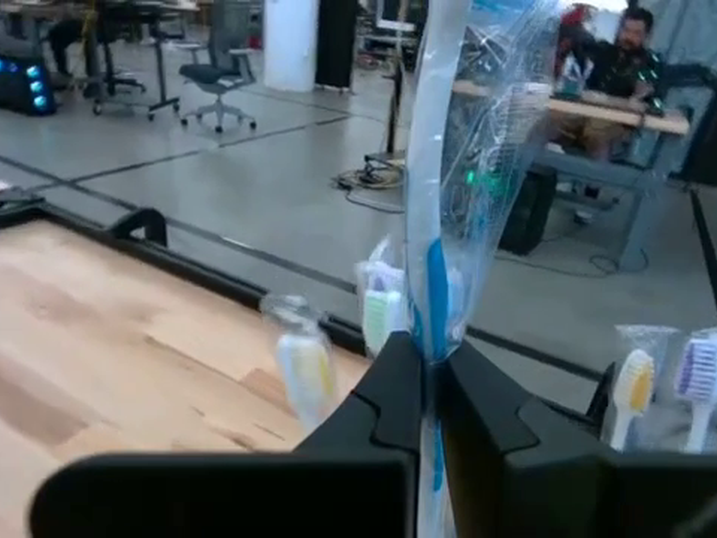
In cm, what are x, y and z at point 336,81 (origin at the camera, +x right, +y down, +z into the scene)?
(-27.8, -247.0, 640.7)

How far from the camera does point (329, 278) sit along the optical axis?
7.775 feet

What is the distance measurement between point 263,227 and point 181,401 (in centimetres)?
246.1

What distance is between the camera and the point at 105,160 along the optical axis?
3489mm

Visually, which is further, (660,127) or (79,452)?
(660,127)

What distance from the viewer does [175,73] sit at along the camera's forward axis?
474.1cm

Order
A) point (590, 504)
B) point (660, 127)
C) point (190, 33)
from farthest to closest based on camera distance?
point (190, 33), point (660, 127), point (590, 504)

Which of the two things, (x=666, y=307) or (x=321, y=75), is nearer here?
(x=666, y=307)

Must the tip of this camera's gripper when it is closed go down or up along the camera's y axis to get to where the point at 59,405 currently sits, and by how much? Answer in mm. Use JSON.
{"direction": "down", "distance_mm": 88}

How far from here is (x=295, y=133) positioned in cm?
471.9

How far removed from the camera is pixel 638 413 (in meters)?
0.226

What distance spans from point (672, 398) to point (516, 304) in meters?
2.184

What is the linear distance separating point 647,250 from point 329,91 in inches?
183.33

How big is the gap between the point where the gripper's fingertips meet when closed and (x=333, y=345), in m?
0.386

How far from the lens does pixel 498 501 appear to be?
0.060 metres

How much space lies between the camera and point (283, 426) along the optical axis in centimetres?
38.8

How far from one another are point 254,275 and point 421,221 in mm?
2288

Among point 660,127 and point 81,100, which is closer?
point 660,127

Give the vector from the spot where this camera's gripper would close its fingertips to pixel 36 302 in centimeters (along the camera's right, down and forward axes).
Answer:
(-34.2, 1.5, 39.7)

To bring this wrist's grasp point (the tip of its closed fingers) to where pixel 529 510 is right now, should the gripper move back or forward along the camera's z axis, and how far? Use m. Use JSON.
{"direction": "back", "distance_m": 0.058}

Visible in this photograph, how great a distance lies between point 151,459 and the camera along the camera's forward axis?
37mm

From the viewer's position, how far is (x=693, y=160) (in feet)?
13.415

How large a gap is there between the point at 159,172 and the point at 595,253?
9.672 ft

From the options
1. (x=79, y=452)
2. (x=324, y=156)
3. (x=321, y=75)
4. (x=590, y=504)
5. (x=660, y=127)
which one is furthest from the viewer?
(x=321, y=75)

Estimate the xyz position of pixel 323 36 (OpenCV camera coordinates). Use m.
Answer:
(-0.438, -2.942, 6.156)

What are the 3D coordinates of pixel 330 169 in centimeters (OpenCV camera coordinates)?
(-21.4, -78.7, 386.3)

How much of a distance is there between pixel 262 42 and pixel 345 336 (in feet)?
20.792
